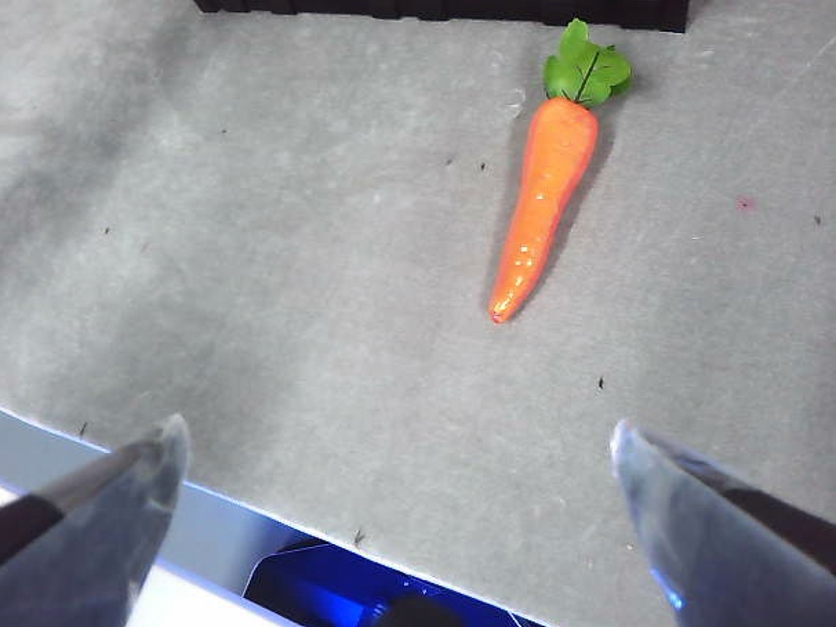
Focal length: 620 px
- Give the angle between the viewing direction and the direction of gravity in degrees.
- 25°
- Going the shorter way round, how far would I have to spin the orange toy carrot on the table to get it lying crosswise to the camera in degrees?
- 60°
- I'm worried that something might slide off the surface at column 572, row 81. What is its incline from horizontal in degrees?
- 52°
